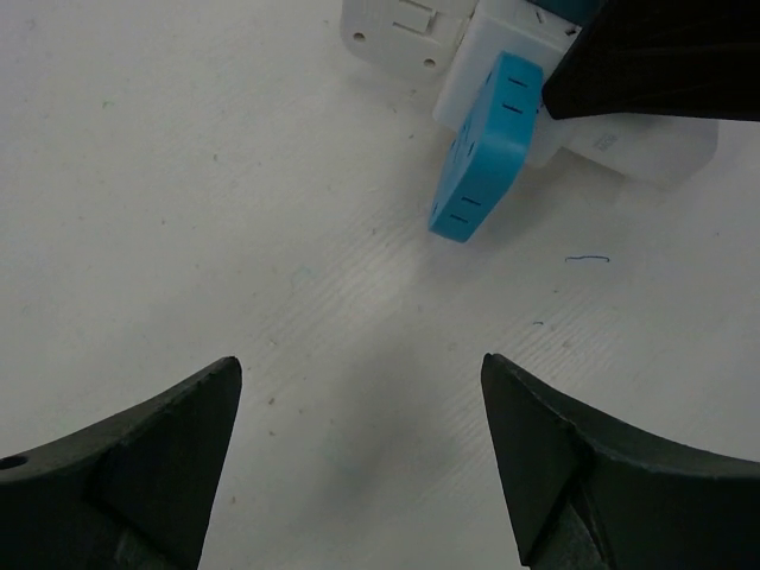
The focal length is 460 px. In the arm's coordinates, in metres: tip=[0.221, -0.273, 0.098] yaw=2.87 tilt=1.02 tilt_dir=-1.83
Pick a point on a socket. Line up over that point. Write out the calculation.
Socket: pixel (505, 59)
Spot straight below the gripper: (370, 367)
Gap right in the image ~ 0.051 m
Gap up in the image ~ 0.111 m
Image right, in the arm's axes = (cos(yaw), sin(yaw)) = (cos(2.87), sin(2.87)) = (-0.963, 0.268)
Image up, in the arm's axes = (-sin(yaw), cos(yaw)) = (-0.268, -0.963)
Move = gap right * image right + gap up * image up = 0.051 * (-0.963, 0.268) + 0.111 * (-0.268, -0.963) = (-0.079, -0.093) m
Target = tip + move = (0.221, -0.273) + (-0.079, -0.093) = (0.142, -0.366) m
Length of the move = sqrt((-0.079)**2 + (-0.093)**2) = 0.122 m
Lined up before the move (within 0.02 m)? 0.122 >= 0.02, so no
